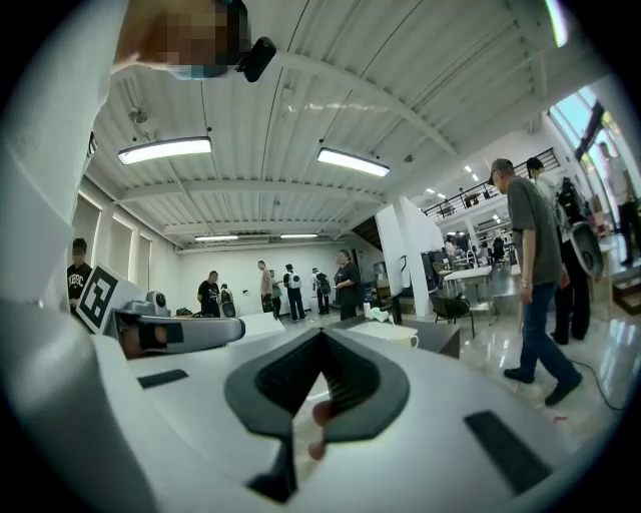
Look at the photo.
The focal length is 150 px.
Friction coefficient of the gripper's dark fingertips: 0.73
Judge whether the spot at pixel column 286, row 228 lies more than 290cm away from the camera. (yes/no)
yes

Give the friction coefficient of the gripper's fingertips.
0.73

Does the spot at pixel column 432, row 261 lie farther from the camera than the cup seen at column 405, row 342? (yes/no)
yes

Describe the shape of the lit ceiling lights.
The ceiling lights are long, narrow rectangles.

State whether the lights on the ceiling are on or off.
The ceiling lights are on.

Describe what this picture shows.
A fisheye view over a gripper's dark fingertips shows a large, bright white room where several people are standing and walking among desks and equipment.

